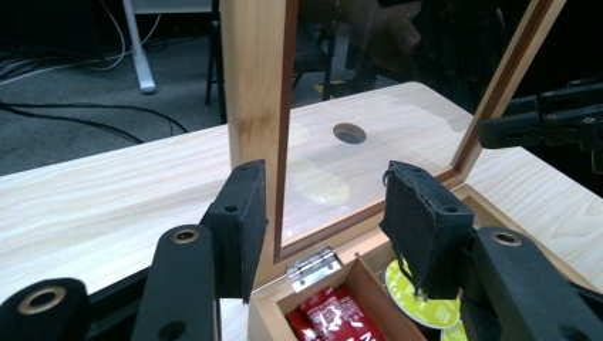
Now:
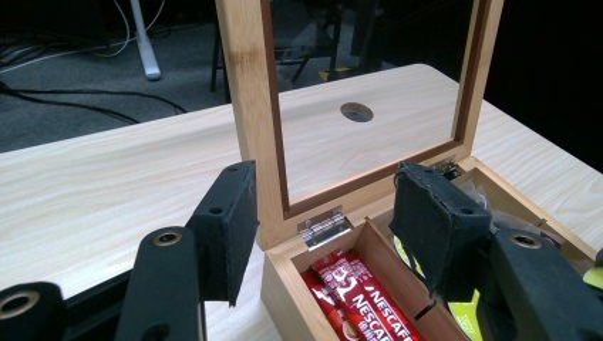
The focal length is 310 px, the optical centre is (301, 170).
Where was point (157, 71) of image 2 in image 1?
[152, 85]
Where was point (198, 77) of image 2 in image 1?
[193, 90]
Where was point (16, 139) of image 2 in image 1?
[6, 155]
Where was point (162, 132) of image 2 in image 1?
[151, 157]
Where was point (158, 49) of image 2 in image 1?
[153, 62]
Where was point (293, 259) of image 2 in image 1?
[279, 302]
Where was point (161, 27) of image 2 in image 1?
[157, 40]
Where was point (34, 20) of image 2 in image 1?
[29, 34]
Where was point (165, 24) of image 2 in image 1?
[161, 37]
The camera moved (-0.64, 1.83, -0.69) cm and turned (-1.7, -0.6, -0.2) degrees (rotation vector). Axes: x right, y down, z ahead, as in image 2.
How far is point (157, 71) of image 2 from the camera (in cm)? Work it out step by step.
In image 1: (152, 85)
Lens distortion: small
Corrected for the turn = (152, 85) rotated by (1.7, 0.6, 0.2) degrees = (155, 75)
Shift in y = 75 − 71 = 4 px, too small to triangulate
Depth by eye ≈ 152.3 cm
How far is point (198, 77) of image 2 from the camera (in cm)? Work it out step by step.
In image 1: (193, 90)
Lens distortion: small
Corrected for the turn = (193, 90) rotated by (1.7, 0.6, 0.2) degrees = (196, 80)
Shift in y = 80 − 77 = 3 px, too small to triangulate
Depth by eye ≈ 160.3 cm
